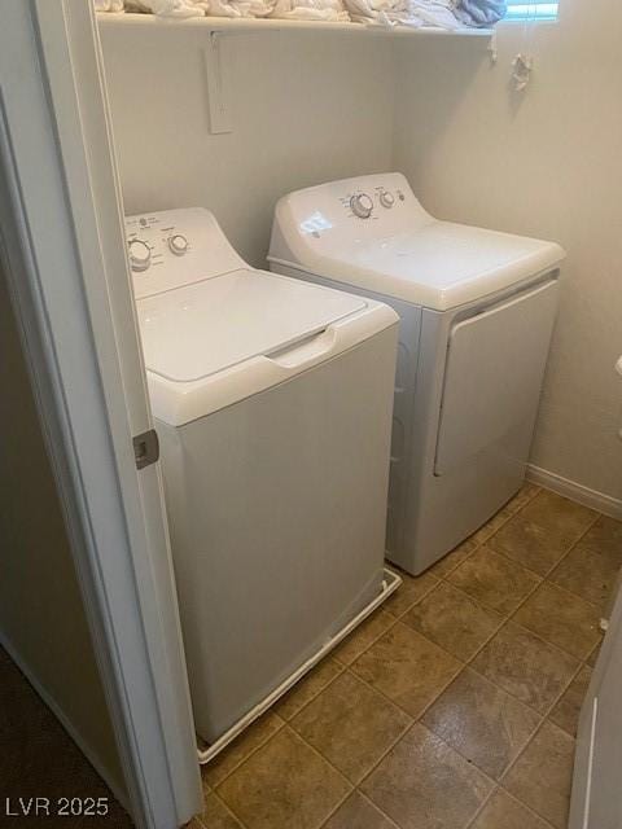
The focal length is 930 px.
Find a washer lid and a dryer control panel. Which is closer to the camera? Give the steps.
Washer lid: pixel (232, 320), depth ≈ 276.6 cm
Dryer control panel: pixel (355, 209), depth ≈ 350.3 cm
Compare the depths: 276.6 < 350.3
Closer to the camera: washer lid
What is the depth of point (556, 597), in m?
3.430
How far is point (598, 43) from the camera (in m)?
3.232
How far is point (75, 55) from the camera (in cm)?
180.1
